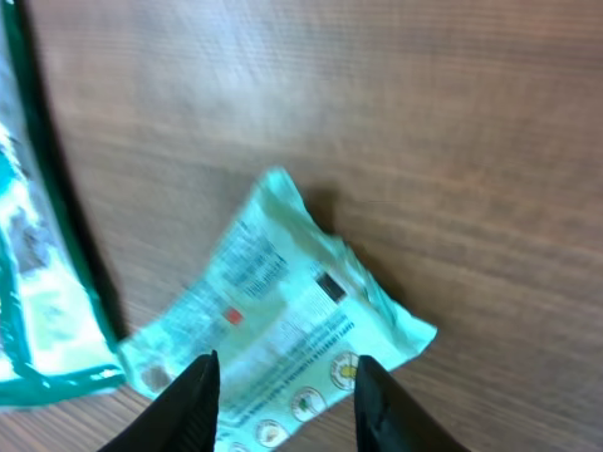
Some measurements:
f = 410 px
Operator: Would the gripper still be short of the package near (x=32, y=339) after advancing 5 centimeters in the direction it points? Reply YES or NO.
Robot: YES
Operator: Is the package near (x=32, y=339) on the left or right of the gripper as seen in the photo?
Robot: left
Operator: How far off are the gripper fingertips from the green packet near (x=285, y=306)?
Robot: 4.8 centimeters
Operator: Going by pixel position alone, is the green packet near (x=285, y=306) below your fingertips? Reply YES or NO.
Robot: NO
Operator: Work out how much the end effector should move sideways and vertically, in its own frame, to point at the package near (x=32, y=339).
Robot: left by 14.9 centimeters, then down by 8.7 centimeters
